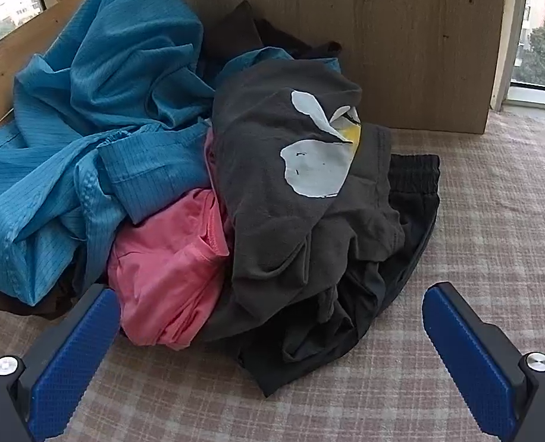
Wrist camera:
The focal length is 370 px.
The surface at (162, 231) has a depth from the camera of 32 cm.
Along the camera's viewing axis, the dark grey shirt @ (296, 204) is 27 cm out.
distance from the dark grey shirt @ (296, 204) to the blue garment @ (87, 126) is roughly 27 cm
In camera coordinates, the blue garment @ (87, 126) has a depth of 37 cm.
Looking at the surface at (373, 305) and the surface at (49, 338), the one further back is the surface at (373, 305).
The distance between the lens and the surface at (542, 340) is 29 cm.
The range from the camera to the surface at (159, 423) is 29 cm.
